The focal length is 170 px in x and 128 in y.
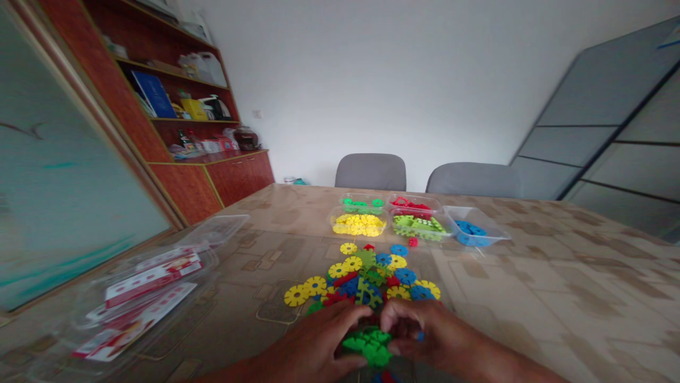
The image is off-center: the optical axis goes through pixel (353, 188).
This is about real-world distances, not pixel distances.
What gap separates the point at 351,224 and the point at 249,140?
1.689 metres

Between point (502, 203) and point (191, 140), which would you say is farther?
point (191, 140)

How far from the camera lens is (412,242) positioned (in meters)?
0.412

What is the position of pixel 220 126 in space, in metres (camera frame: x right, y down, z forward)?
(-1.234, -0.769, 1.556)

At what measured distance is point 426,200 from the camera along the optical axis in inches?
22.87

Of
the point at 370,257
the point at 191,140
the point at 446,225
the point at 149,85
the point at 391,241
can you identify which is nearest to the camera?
the point at 370,257

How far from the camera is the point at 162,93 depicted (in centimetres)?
102.8

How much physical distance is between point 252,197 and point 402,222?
579mm

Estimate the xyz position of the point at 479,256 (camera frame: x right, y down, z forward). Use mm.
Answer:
(290, 205, 384)

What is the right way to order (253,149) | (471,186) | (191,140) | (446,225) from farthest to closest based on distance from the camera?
(253,149) > (191,140) > (471,186) > (446,225)

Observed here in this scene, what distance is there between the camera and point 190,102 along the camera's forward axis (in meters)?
1.239

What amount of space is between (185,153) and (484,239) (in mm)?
1871

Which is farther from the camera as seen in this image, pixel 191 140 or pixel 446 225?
pixel 191 140

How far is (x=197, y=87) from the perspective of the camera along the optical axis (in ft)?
4.101

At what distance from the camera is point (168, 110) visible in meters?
1.056

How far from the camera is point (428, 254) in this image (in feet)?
1.276

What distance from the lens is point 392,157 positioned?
928mm

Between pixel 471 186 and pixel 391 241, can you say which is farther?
pixel 471 186

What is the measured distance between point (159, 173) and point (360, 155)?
4.932ft

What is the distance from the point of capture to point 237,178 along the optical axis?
1.410 meters

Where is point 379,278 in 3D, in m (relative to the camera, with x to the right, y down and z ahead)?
(0.049, 0.222, 0.312)

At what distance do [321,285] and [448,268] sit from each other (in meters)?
0.262

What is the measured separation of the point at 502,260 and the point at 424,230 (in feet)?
0.578
